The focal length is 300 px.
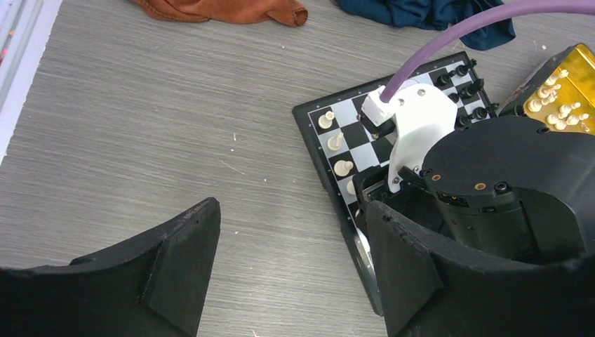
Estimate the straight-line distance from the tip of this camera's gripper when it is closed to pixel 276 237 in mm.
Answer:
234

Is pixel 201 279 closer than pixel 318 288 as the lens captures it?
Yes

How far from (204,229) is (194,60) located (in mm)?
330

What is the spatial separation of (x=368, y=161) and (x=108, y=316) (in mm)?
358

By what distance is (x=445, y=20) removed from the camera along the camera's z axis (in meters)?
0.445

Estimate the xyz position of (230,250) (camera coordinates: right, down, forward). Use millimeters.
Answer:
(-80, 95, 361)

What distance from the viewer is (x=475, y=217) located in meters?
0.137

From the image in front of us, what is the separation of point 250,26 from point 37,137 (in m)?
0.293

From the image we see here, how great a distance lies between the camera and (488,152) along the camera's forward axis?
13.7 cm

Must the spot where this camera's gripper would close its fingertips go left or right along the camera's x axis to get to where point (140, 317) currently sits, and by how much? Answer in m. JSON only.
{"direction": "left", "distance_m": 0.037}

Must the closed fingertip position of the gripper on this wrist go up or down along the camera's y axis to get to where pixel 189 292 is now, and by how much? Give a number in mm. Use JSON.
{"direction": "down", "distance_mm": 26}

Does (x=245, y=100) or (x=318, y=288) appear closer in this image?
(x=318, y=288)

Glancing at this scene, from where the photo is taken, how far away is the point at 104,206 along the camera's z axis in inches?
13.59

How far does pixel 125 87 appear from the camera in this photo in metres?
0.372

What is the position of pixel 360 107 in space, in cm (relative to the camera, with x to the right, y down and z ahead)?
(8.4, -8.3, 40.5)

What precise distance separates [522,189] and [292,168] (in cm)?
29.1

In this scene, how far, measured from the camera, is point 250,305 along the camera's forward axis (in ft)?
1.163

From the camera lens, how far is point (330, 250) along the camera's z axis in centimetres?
38.2

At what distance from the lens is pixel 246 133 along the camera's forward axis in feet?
1.275

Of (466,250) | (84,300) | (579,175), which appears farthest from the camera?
(579,175)

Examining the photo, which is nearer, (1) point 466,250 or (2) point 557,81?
(1) point 466,250

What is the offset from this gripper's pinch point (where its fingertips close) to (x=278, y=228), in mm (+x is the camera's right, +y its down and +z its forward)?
(-21, 54, 226)

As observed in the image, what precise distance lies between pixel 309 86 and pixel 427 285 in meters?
0.366

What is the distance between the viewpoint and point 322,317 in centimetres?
36.7

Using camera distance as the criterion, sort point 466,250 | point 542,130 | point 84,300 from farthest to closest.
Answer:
point 542,130 → point 466,250 → point 84,300

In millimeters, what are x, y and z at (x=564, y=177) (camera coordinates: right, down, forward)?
(97, 3, 109)

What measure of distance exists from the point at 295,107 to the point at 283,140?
4.5 centimetres
